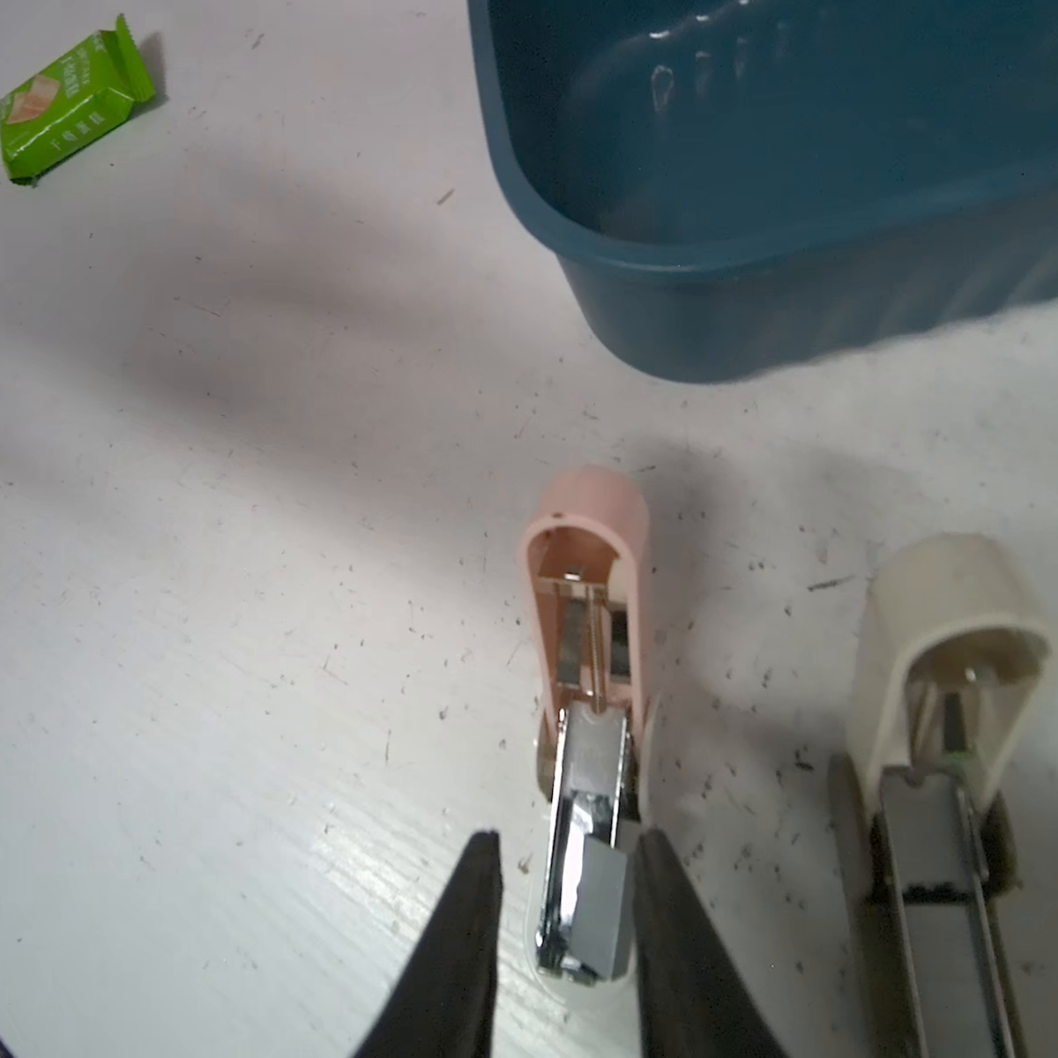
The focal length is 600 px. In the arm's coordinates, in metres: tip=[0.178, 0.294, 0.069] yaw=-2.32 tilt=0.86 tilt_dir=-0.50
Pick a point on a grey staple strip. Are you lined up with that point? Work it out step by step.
Grey staple strip: pixel (603, 908)
Where the gripper would land if lowered straight down: (609, 830)
Gap right in the image ~ -0.002 m
Gap up in the image ~ -0.014 m
Image right, in the arm's axes = (cos(yaw), sin(yaw)) = (cos(-2.32), sin(-2.32)) = (-0.681, -0.732)
Image up, in the arm's axes = (-sin(yaw), cos(yaw)) = (0.732, -0.681)
Move = gap right * image right + gap up * image up = -0.002 * (-0.681, -0.732) + (-0.014) * (0.732, -0.681) = (-0.009, 0.011) m
New position = tip + move = (0.178, 0.294) + (-0.009, 0.011) = (0.169, 0.305) m
Distance to move = sqrt((-0.009)**2 + 0.011**2) = 0.014 m
Lined up (within 0.02 m)? 0.014 < 0.02, so yes
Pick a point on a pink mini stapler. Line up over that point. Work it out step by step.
Pink mini stapler: pixel (588, 586)
Where the gripper would land if lowered straight down: (609, 830)
Gap right in the image ~ 0.004 m
Gap up in the image ~ 0.043 m
Image right, in the arm's axes = (cos(yaw), sin(yaw)) = (cos(-2.32), sin(-2.32)) = (-0.681, -0.732)
Image up, in the arm's axes = (-sin(yaw), cos(yaw)) = (0.732, -0.681)
Move = gap right * image right + gap up * image up = 0.004 * (-0.681, -0.732) + 0.043 * (0.732, -0.681) = (0.029, -0.032) m
New position = tip + move = (0.178, 0.294) + (0.029, -0.032) = (0.207, 0.262) m
Distance to move = sqrt(0.029**2 + (-0.032)**2) = 0.043 m
Already lined up (within 0.02 m)? 0.043 >= 0.02, so no
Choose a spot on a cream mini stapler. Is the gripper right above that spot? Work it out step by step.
Cream mini stapler: pixel (942, 623)
Where the gripper would land if lowered straight down: (609, 830)
Gap right in the image ~ 0.057 m
Gap up in the image ~ 0.030 m
Image right, in the arm's axes = (cos(yaw), sin(yaw)) = (cos(-2.32), sin(-2.32)) = (-0.681, -0.732)
Image up, in the arm's axes = (-sin(yaw), cos(yaw)) = (0.732, -0.681)
Move = gap right * image right + gap up * image up = 0.057 * (-0.681, -0.732) + 0.030 * (0.732, -0.681) = (-0.017, -0.062) m
New position = tip + move = (0.178, 0.294) + (-0.017, -0.062) = (0.161, 0.232) m
Distance to move = sqrt((-0.017)**2 + (-0.062)**2) = 0.064 m
Lined up (within 0.02 m)? 0.064 >= 0.02, so no
